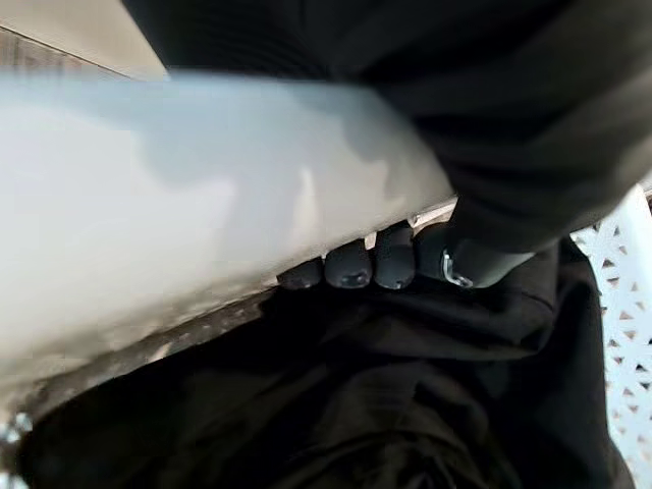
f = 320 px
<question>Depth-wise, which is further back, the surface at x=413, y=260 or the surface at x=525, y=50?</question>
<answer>surface at x=413, y=260</answer>
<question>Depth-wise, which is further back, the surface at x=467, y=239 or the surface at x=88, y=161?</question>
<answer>surface at x=467, y=239</answer>
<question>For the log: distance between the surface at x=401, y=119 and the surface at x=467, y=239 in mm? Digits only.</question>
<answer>40</answer>
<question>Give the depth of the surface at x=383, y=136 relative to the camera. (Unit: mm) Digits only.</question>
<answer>67</answer>
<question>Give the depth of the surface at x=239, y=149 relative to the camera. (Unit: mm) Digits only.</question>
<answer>55</answer>
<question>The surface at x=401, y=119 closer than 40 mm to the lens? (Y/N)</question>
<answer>N</answer>
